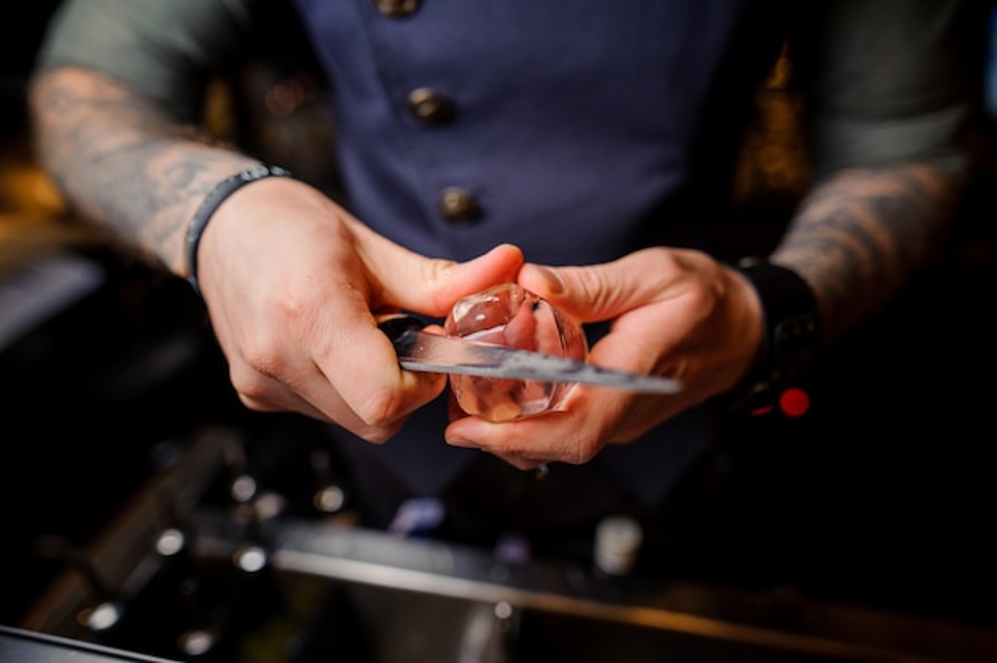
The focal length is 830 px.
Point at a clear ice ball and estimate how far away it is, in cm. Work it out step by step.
Position in the image: (513, 332)
Edges: (510, 419), (515, 284)
Size in the image = √((515 − 510)² + (419 − 284)²) = 135 px
Physical size ≈ 5.7 cm
Distance = focal length × physical size ÷ size in the image = 830 × 5.7 ÷ 135 = 35.0 cm
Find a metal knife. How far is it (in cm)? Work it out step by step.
Position in the image: (504, 360)
Edges: (379, 325), (679, 389)
Size in the image = √((679 − 379)² + (389 − 325)²) = 307 px
Physical size ≈ 12.0 cm
Distance = focal length × physical size ÷ size in the image = 830 × 12.0 ÷ 307 = 32.4 cm
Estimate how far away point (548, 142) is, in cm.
51.7
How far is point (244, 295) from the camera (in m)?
0.432
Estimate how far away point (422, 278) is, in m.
0.400
